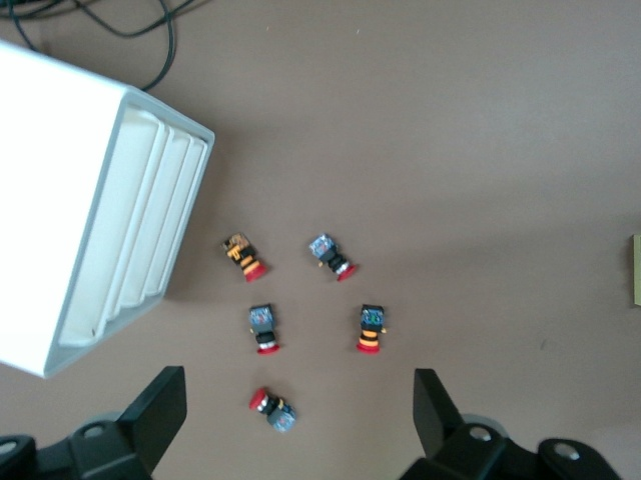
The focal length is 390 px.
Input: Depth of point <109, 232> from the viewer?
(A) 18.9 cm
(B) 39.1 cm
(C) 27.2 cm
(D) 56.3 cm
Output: (B) 39.1 cm
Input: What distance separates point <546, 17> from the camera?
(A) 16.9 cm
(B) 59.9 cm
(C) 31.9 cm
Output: (B) 59.9 cm
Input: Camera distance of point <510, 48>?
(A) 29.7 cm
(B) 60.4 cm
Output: (B) 60.4 cm
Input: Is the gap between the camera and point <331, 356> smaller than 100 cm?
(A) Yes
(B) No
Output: (A) Yes
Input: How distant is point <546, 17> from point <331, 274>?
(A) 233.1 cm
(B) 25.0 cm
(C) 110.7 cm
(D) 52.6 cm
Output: (D) 52.6 cm
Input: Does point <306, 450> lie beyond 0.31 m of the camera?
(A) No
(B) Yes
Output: (B) Yes
